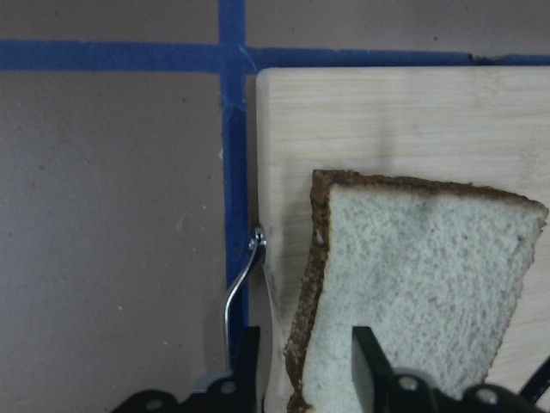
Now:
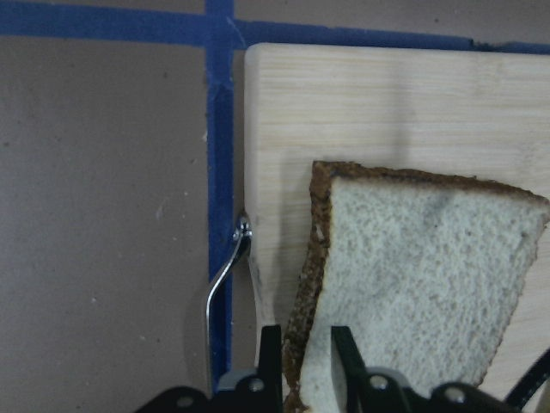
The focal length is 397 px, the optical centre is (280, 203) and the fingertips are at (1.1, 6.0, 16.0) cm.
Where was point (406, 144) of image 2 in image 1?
[409, 155]
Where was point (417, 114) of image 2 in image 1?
[418, 126]
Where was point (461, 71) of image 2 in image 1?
[460, 85]
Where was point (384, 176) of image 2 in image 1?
[380, 183]
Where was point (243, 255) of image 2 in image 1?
[258, 263]
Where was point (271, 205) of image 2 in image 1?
[285, 216]
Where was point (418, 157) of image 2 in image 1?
[422, 167]
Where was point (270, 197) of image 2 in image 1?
[283, 208]
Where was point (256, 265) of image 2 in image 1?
[271, 272]
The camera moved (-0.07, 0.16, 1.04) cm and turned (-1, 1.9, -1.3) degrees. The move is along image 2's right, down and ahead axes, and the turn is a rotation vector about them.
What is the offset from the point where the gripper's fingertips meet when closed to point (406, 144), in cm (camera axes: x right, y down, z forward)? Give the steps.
In image 1: (409, 155)
Lens distortion: small
Corrected for the turn = (409, 155) rotated by (1, -1.9, 1.3) degrees = (396, 151)
Disparity in x = 396 - 406 = -10 px
Pixels from centre = 396 - 280 = 116 px
Depth = (focal length · move right - pixels from centre · move ahead) / disparity = (397 · (-0.07) - 116 · 1.04) / (-10) = (-27.79 - 120.64) / (-10) = -148.43 / (-10) = 14.8 cm
Right of the camera = (x - centre x) · depth / focal length = (406 - 280) · 14.8 / 397 = 4.7 cm
Down from the camera = (y - centre y) · depth / focal length = (144 - 203) · 14.8 / 397 = -2.2 cm
Offset = (right, down, depth) - fingertips = (4.7, -2.2, 14.8) - (1.1, 6.0, 16.0) = (3.6, -8.2, -1.2) cm
Between the fingers? no
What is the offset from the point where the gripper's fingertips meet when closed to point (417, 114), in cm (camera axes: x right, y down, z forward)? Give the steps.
In image 1: (418, 126)
Lens distortion: small
Corrected for the turn = (418, 126) rotated by (1, -1.9, 1.3) degrees = (406, 123)
Disparity in x = 406 - 417 = -11 px
Pixels from centre = 406 - 280 = 126 px
Depth = (focal length · move right - pixels from centre · move ahead) / disparity = (397 · (-0.07) - 126 · 1.04) / (-11) = (-27.79 - 131.04) / (-11) = -158.83 / (-11) = 14.4 cm
Right of the camera = (x - centre x) · depth / focal length = (417 - 280) · 14.4 / 397 = 5.0 cm
Down from the camera = (y - centre y) · depth / focal length = (114 - 203) · 14.4 / 397 = -3.2 cm
Offset = (right, down, depth) - fingertips = (5.0, -3.2, 14.4) - (1.1, 6.0, 16.0) = (3.9, -9.2, -1.6) cm
Between the fingers? no
